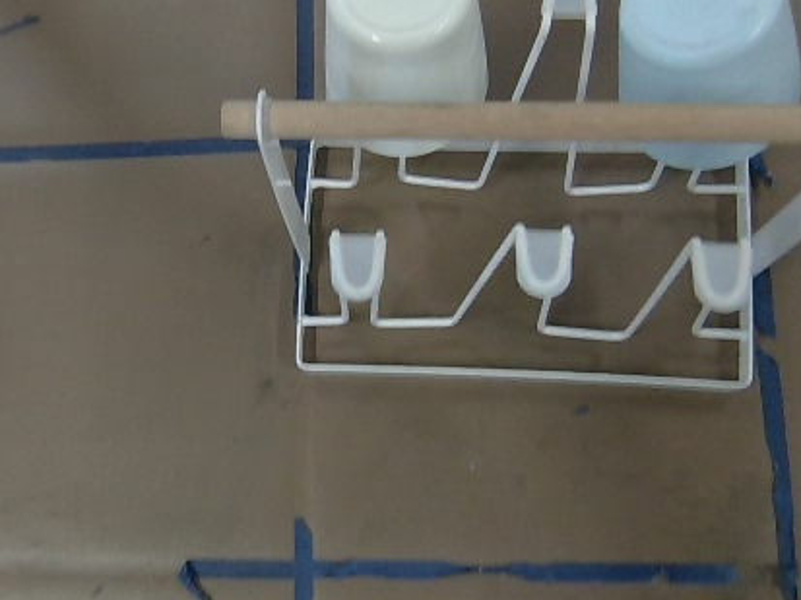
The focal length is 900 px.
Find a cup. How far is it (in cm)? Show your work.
Location: (404, 32)
Edge pixels: (326, 11), (480, 11)
Size in pixels = 480 - 326 = 154 px
Actual size ≈ 6.3 cm
Distance = focal length * actual size / size in pixels = 900 * 6.3 / 154 = 36.8 cm
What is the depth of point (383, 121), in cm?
35.1
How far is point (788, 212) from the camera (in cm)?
39.9
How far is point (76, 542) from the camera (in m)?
0.489
